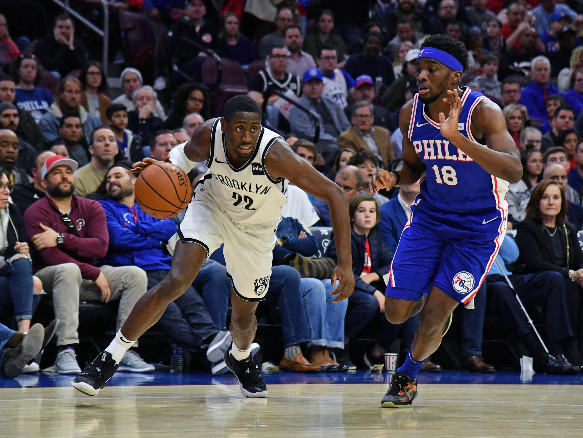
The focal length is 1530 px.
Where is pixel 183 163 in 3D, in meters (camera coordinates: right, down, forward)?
(-0.62, -0.32, 8.80)

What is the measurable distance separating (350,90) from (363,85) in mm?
702

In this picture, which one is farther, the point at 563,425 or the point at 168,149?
the point at 168,149

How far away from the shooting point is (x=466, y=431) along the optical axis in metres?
6.40

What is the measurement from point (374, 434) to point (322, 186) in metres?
2.08

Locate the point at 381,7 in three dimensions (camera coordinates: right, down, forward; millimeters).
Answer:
(1630, -3837, 27842)

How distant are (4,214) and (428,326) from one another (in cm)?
512

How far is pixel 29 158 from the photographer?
50.3 feet

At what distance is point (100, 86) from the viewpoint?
60.3 feet

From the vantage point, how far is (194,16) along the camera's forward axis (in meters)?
22.0

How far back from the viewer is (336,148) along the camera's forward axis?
1841 cm

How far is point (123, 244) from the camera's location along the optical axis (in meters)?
12.8

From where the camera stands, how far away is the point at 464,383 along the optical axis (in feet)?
37.1

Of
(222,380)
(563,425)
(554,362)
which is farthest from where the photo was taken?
(554,362)

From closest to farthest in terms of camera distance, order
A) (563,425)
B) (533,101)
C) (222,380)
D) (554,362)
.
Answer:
(563,425)
(222,380)
(554,362)
(533,101)

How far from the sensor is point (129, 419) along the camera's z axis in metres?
6.92

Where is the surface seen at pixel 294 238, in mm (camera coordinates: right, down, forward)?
(24, 170, 13297)

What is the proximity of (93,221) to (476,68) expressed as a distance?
1287cm

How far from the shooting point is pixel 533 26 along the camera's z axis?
28000 millimetres

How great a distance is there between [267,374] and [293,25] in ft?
38.9

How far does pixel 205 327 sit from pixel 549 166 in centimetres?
574

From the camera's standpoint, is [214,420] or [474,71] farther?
[474,71]

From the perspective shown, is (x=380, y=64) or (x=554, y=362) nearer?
(x=554, y=362)
